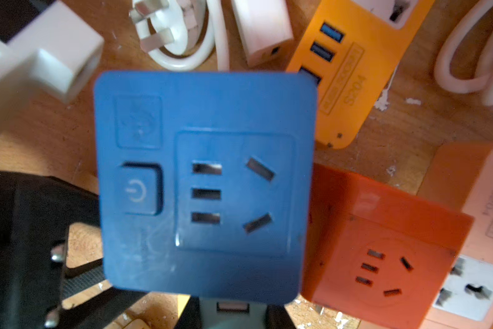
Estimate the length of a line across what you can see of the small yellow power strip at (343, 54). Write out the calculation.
Real size ≈ 4.9 cm
Endpoints: (305, 31), (387, 80)
Apparent size = √((387 - 305)² + (80 - 31)²) = 96 px
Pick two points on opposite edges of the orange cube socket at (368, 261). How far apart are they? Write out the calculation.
Real size ≈ 5.7 cm
Endpoints: (349, 314), (395, 189)
Apparent size = √((395 - 349)² + (314 - 189)²) = 133 px
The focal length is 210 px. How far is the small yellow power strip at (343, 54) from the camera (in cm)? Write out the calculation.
Depth = focal length · real size / apparent size = 210 · 4.9 / 96 = 10.7 cm
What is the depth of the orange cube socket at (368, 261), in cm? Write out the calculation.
Depth = focal length · real size / apparent size = 210 · 5.7 / 133 = 9.0 cm
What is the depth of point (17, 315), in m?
0.064
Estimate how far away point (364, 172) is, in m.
0.146
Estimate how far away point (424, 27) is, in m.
0.130
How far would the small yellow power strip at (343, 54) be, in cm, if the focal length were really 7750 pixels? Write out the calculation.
Depth = focal length · real size / apparent size = 7750 · 4.9 / 96 = 395.6 cm
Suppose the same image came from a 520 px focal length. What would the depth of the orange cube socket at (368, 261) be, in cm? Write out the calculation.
Depth = focal length · real size / apparent size = 520 · 5.7 / 133 = 22.3 cm
